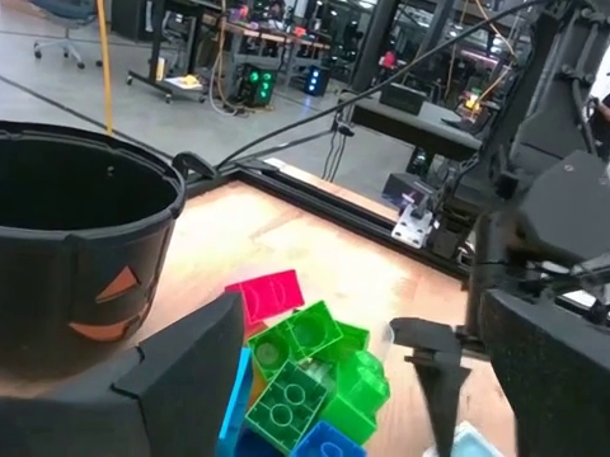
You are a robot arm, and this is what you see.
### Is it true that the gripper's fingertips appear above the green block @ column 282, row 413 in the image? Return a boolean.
True

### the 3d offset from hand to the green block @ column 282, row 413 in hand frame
0.032 m left / 0.121 m down / 0.088 m forward

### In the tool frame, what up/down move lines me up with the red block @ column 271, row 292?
0.096 m down

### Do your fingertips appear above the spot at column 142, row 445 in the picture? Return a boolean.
True

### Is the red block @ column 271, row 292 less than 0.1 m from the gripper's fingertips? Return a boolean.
False

